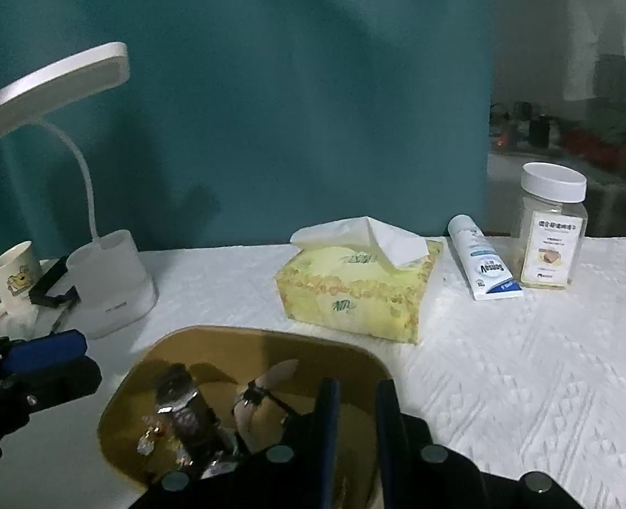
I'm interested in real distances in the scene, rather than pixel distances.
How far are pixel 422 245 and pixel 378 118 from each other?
136 millimetres

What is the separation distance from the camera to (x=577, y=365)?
0.192 metres

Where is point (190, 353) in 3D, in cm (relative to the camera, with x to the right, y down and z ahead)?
(-8.9, 6.8, 22.6)

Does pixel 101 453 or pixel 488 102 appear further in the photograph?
pixel 488 102

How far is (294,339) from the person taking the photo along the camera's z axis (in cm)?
19.9

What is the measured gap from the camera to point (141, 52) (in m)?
0.294

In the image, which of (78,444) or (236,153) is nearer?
(78,444)

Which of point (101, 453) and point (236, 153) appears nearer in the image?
point (101, 453)

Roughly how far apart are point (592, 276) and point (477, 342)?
7.29 inches

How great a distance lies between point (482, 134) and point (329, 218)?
191 mm

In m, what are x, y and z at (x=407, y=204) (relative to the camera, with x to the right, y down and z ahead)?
(0.102, -0.056, 0.358)

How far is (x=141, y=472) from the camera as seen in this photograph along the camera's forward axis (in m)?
0.159

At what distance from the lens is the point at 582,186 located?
22.5 cm

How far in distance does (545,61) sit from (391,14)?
34.32 inches

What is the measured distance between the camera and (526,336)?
231 millimetres

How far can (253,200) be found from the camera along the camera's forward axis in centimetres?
39.5

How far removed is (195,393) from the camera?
0.513ft

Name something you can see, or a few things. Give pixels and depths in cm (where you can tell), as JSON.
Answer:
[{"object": "jar", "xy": [551, 227], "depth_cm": 24.5}, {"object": "white desk lamp", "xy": [110, 282], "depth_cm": 34.6}, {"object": "tube", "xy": [484, 266], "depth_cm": 29.9}, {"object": "yellow tissue box", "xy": [354, 287], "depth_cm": 24.5}, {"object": "jewelry", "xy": [194, 420], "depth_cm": 15.0}, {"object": "mug", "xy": [11, 282]}]
